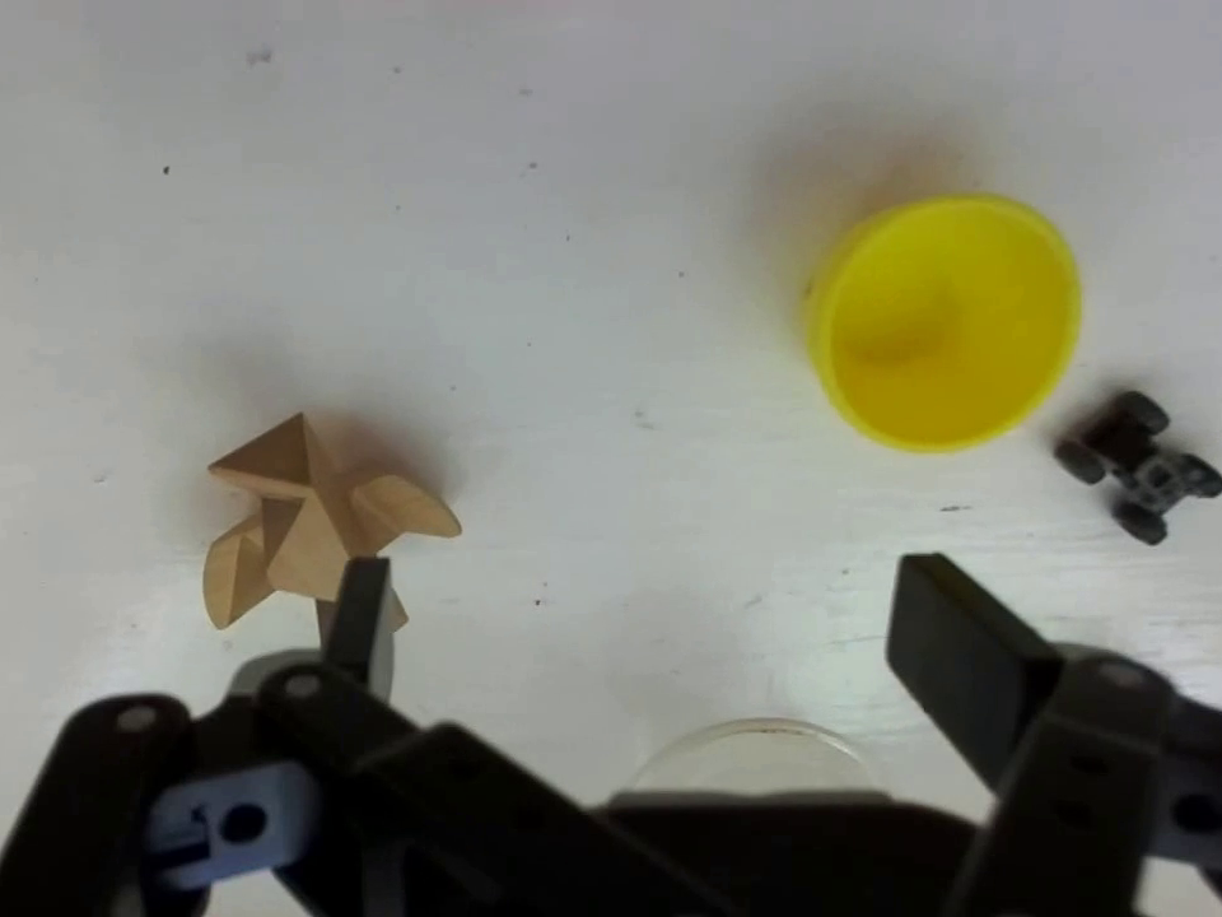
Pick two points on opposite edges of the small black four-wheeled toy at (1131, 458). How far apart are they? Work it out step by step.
True span ≈ 3.1 cm
Edge pixels: (1090, 412), (1174, 506)
Span in pixels = √((1174 − 1090)² + (506 − 412)²) = 126 px
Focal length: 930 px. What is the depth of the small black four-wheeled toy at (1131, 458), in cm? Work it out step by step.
Distance from the camera = focal length × true span ÷ span in pixels = 930 × 3.1 ÷ 126 = 22.9 cm
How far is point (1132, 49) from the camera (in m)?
0.219
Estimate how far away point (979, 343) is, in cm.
22.7
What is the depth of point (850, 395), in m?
0.223
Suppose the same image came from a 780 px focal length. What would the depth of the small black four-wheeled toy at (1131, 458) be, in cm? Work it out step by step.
Distance from the camera = focal length × true span ÷ span in pixels = 780 × 3.1 ÷ 126 = 19.2 cm
